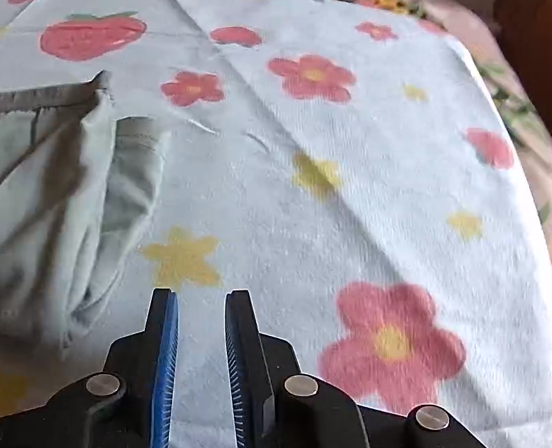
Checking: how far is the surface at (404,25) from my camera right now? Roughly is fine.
36 centimeters

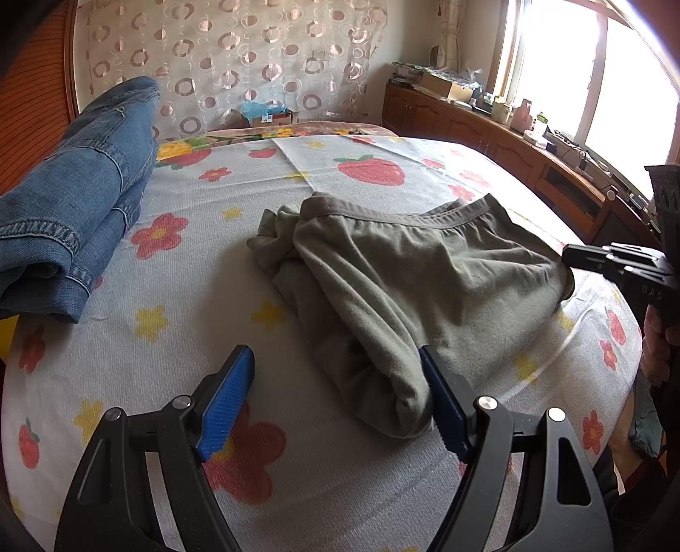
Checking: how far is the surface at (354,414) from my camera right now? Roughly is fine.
11 centimeters

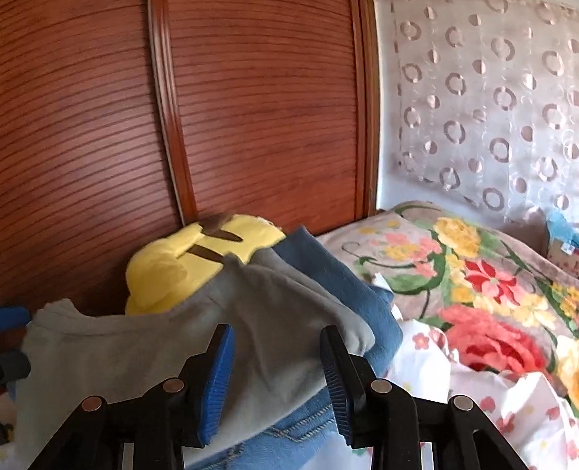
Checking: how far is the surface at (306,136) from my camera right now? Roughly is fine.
107 centimeters

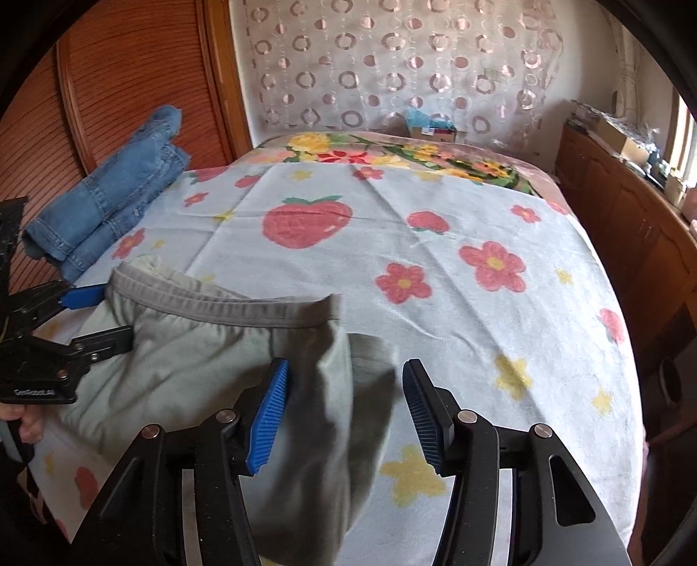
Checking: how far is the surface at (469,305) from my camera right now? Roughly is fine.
17 centimeters

